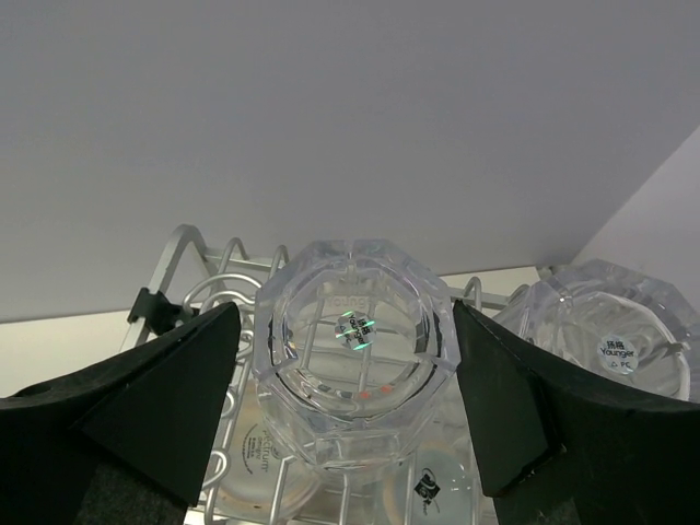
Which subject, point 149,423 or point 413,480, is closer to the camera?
point 149,423

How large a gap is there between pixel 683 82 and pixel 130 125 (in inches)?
14.84

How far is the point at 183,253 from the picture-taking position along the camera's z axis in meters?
0.273

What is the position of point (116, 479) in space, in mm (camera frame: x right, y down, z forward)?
(-44, 40, 77)

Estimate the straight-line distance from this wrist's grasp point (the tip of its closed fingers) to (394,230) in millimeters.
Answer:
273

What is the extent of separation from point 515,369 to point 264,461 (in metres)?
0.222

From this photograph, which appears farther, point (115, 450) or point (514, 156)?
point (514, 156)

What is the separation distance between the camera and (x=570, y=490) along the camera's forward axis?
0.067 m

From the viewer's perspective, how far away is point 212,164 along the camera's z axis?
1.013ft

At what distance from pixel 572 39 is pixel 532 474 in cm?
26.9

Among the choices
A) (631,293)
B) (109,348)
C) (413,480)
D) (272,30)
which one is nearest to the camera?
(631,293)

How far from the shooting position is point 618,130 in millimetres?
335

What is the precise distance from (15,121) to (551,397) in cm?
32.0

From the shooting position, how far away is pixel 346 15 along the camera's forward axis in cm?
22.9

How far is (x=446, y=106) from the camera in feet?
0.959

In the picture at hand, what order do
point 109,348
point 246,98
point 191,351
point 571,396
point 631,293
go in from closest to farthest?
point 571,396 → point 191,351 → point 631,293 → point 246,98 → point 109,348

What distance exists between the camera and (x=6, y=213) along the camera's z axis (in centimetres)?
32.2

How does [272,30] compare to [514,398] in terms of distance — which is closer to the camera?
[514,398]

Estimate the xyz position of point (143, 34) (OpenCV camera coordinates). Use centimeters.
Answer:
(-11.2, -11.8, 22.2)

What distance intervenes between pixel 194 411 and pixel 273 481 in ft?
0.568

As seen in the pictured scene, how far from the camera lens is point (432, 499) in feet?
0.924

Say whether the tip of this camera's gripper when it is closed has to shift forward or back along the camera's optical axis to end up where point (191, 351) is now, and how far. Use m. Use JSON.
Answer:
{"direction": "back", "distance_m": 0.039}

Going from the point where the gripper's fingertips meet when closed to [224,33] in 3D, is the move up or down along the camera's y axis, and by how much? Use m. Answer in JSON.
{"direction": "up", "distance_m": 0.140}

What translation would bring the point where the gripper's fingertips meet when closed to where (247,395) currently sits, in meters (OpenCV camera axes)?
(-0.066, 0.069, 0.127)

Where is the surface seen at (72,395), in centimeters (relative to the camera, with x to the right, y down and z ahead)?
(-4.8, 2.3, 7.1)

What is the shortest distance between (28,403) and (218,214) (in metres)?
0.308

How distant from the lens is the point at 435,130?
1.018 feet
